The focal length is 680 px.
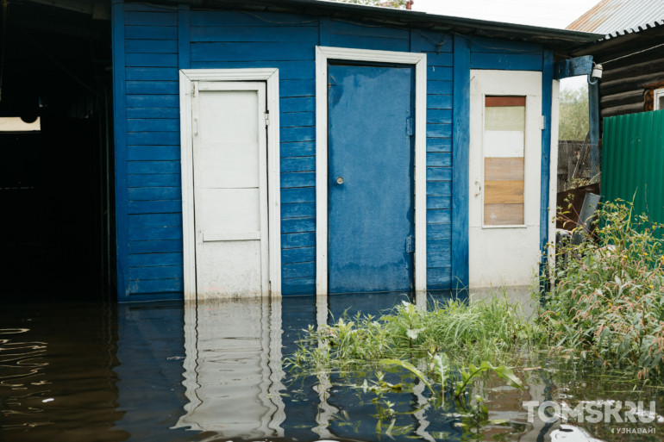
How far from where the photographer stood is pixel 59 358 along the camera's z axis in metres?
4.72

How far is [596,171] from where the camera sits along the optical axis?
1171 centimetres

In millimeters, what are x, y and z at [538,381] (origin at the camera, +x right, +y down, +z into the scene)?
(1237, 961, 4051)

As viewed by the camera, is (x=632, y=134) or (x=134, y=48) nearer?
(x=134, y=48)

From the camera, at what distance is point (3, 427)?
10.9 feet

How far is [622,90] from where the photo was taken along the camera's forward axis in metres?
11.7

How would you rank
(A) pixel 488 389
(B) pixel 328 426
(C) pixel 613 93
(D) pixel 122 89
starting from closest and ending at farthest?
(B) pixel 328 426 < (A) pixel 488 389 < (D) pixel 122 89 < (C) pixel 613 93

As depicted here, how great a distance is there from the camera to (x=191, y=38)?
7.09 metres

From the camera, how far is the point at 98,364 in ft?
15.0

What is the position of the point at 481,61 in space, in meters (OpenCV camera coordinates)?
(1.77, -1.89, 8.02)

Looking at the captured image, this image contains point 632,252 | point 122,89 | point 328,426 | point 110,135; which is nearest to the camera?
point 328,426

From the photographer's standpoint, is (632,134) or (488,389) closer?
(488,389)

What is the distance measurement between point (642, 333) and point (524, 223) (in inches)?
165

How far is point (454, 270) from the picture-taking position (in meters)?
8.01

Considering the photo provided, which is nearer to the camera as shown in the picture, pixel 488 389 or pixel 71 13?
pixel 488 389

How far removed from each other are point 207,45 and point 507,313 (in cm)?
420

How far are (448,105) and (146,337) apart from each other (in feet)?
14.4

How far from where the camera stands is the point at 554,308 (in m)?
5.11

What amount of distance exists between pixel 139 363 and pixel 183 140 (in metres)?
3.09

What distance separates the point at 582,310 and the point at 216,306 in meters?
3.75

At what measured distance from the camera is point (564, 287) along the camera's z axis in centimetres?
529

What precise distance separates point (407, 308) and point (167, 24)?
401 cm

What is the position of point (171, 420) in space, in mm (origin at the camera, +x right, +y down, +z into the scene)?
(-810, 1004, 3408)
